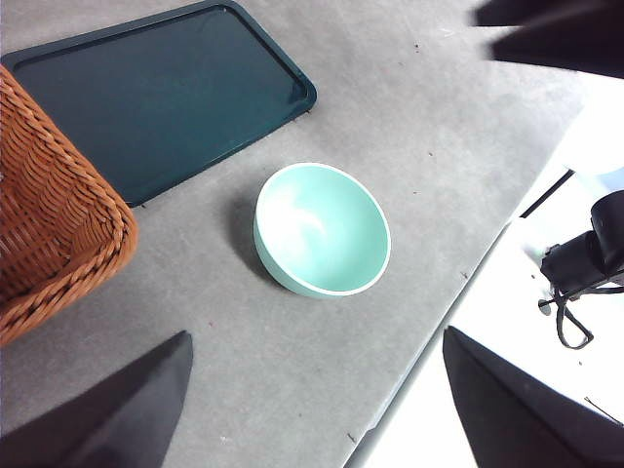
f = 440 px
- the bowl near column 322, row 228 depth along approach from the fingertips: 29.9 cm
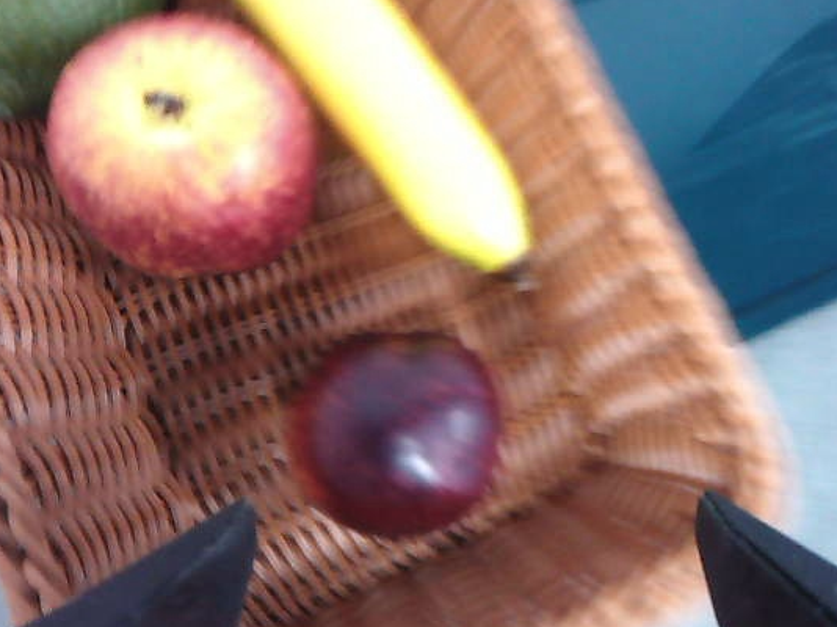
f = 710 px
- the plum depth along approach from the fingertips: 5.0 cm
